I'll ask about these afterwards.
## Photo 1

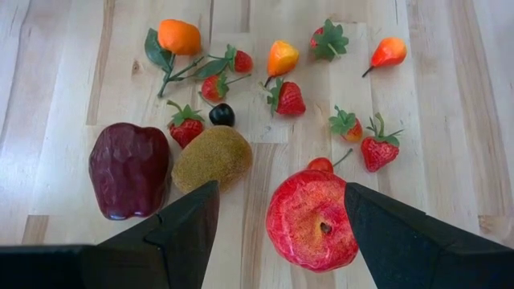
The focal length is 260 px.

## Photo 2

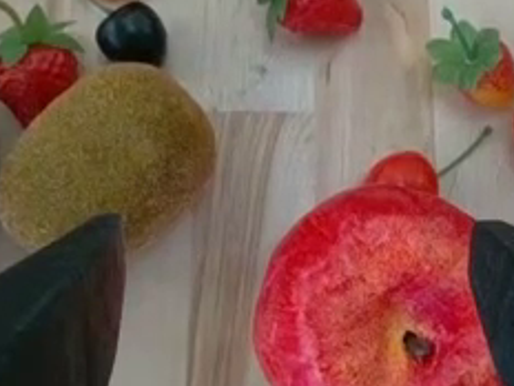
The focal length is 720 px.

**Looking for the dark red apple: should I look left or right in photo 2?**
right

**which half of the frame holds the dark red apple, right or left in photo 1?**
left

